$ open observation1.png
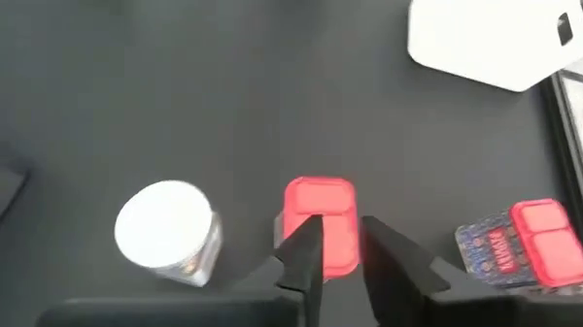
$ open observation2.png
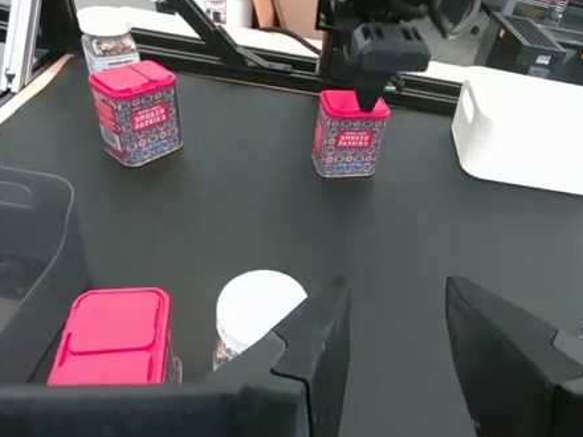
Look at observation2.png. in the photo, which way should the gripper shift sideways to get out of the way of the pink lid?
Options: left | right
right
